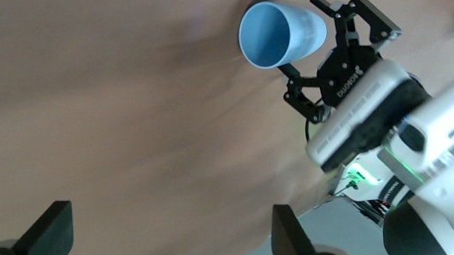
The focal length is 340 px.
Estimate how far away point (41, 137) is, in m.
0.351
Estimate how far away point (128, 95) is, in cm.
38.7
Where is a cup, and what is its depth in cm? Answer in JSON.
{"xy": [278, 34], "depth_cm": 45.1}
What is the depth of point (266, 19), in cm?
43.3
